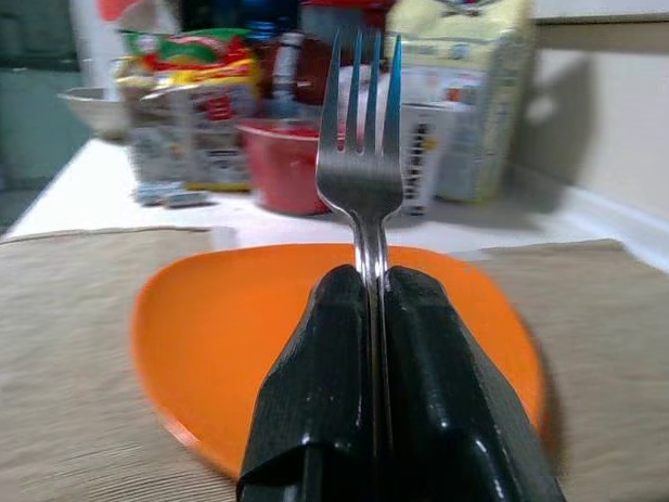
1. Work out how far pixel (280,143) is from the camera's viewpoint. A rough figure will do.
42 cm.
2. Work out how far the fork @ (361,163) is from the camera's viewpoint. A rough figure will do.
13 cm.
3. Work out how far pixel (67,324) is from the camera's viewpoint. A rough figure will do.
26 cm.
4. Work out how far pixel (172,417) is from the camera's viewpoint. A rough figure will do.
19 cm.
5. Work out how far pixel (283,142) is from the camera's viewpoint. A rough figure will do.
41 cm.
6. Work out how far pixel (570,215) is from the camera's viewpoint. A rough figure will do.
50 cm.
